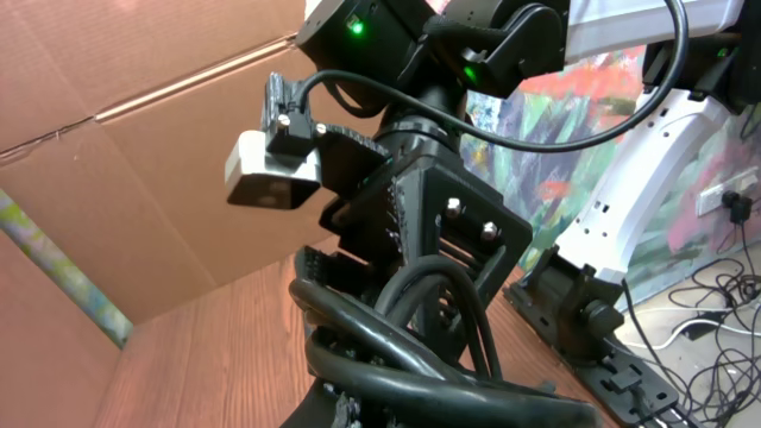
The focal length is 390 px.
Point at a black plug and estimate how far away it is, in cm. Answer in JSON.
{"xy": [739, 202], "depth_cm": 136.6}
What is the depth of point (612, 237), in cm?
38.4
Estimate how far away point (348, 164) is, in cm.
21.1
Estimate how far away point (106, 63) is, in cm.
67.5
